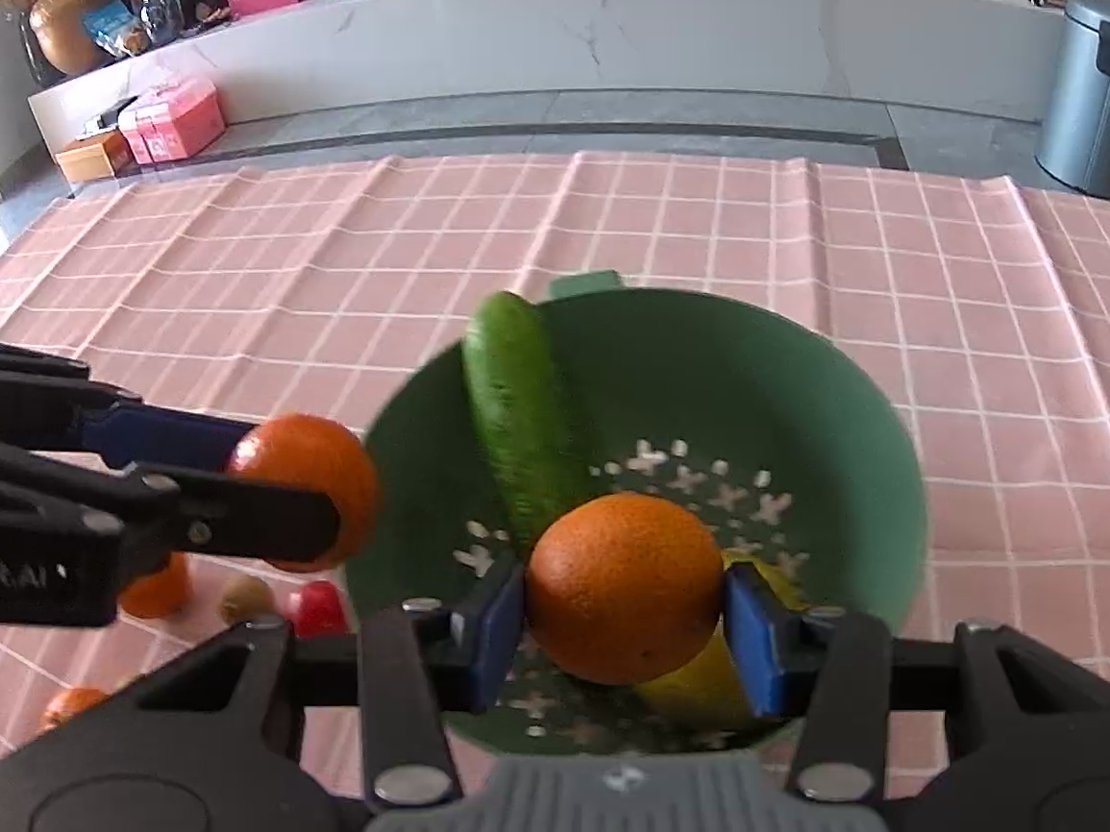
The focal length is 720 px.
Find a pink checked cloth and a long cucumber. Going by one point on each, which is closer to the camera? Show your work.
Pink checked cloth: at (1071, 432), depth ≈ 32.5 cm
Long cucumber: at (523, 423), depth ≈ 25.0 cm
Depths: 25.0 < 32.5
Closer: long cucumber
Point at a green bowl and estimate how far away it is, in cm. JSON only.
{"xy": [869, 432], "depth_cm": 25.0}
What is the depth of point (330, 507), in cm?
15.6
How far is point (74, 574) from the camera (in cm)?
9.1
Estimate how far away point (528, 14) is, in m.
1.508
